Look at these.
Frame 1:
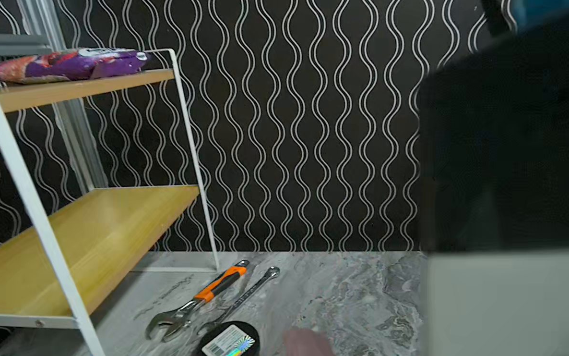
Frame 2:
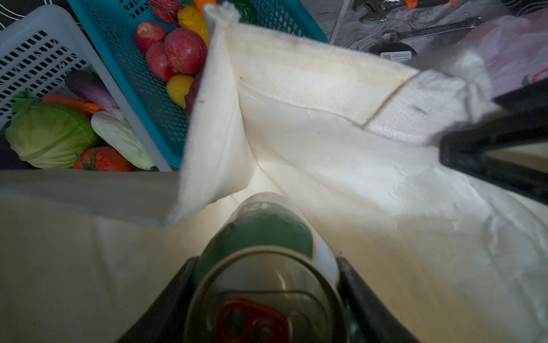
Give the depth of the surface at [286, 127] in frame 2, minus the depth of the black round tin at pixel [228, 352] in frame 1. -27.9 cm
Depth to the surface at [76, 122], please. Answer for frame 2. 30.1 cm
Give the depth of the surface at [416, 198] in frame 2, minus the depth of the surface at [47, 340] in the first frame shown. -31.9 cm
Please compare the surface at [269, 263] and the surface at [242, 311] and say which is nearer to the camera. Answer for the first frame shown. The surface at [242, 311]
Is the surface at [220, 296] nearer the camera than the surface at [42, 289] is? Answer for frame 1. No
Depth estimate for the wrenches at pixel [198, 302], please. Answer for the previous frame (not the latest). 51.0 cm
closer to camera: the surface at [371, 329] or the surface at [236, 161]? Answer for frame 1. The surface at [371, 329]
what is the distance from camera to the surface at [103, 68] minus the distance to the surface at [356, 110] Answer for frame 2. 17.5 cm
